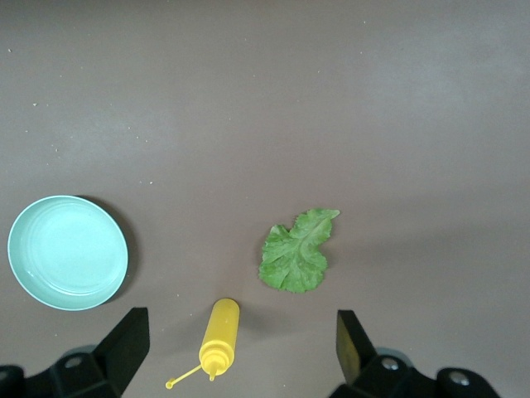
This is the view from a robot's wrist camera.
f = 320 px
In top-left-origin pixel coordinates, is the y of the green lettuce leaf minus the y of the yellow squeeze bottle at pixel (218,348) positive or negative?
negative
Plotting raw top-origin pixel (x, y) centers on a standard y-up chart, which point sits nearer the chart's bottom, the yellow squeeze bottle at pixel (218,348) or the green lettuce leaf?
the green lettuce leaf
